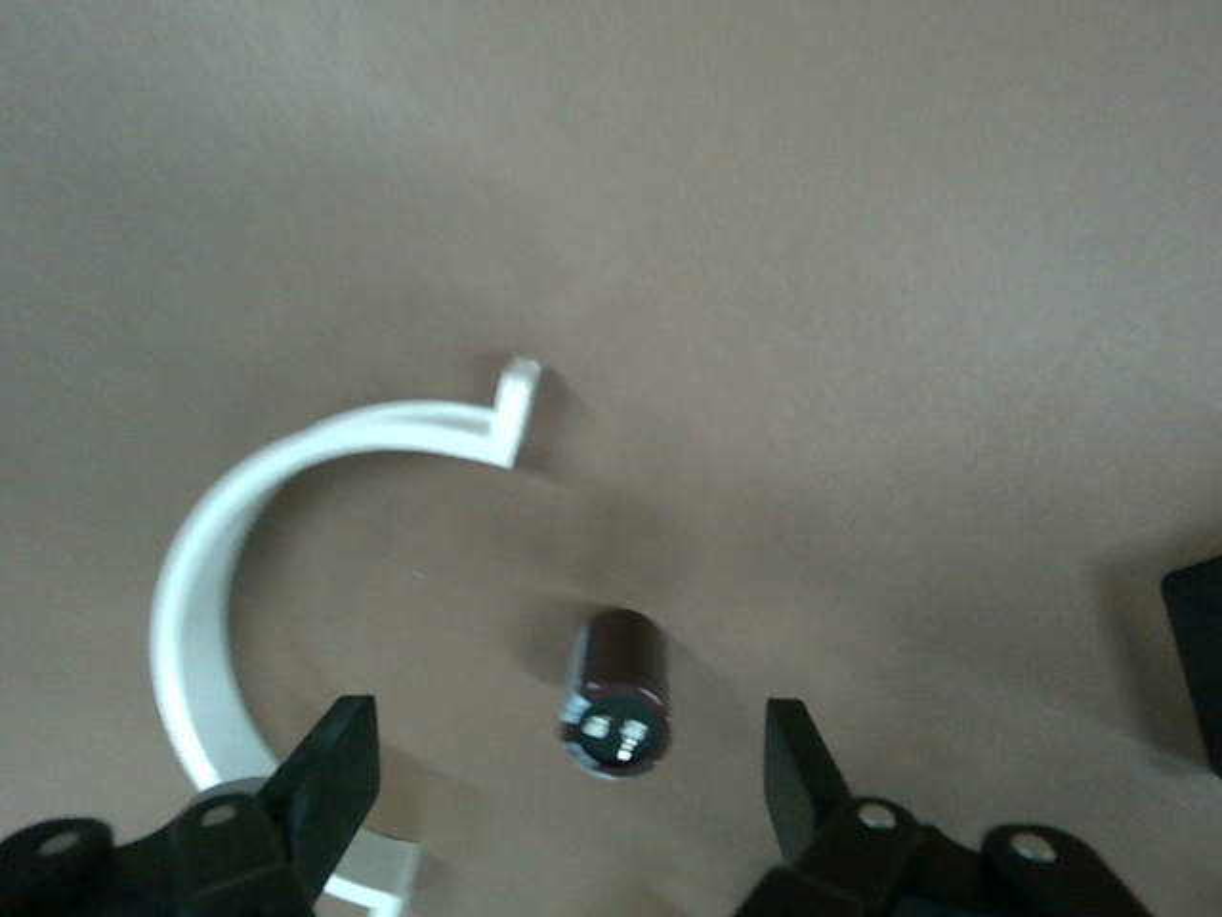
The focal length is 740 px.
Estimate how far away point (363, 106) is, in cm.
20.1
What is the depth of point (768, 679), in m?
0.23
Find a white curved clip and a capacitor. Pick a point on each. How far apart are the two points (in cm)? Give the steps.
White curved clip: pixel (218, 744), depth ≈ 22.6 cm
Capacitor: pixel (617, 705), depth ≈ 18.3 cm
Difference across the image ≈ 12.6 cm
Depth difference = 22.6 - 18.3 = 4.3 cm
Total distance = √(difference across the image² + depth difference²) = √(12.6² + 4.3²) = 13.3 cm
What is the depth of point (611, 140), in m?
0.20
